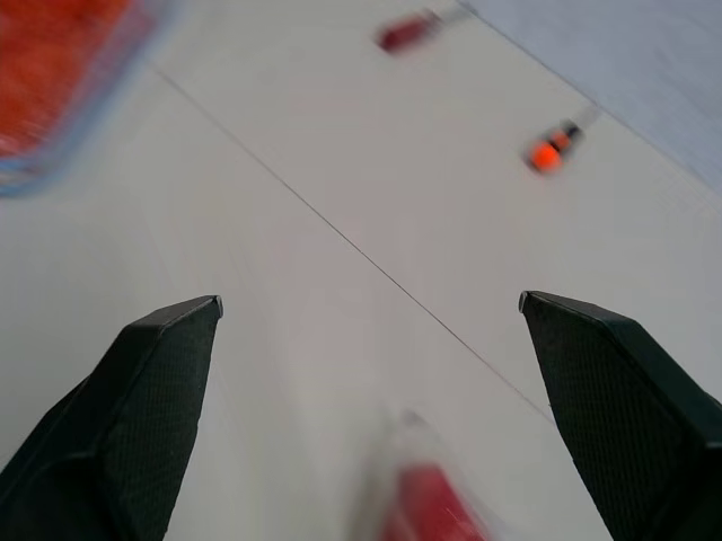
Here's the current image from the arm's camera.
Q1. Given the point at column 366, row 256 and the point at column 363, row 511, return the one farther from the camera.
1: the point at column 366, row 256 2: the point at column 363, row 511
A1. 1

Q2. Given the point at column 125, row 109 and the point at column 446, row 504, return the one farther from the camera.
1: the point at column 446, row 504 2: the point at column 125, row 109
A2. 2

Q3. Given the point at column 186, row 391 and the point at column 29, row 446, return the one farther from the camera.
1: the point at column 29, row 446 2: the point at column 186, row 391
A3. 2

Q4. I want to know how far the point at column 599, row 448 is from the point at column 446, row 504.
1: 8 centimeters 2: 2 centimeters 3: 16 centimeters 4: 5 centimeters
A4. 3

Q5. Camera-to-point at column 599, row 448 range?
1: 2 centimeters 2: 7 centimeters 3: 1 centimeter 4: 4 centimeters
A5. 2

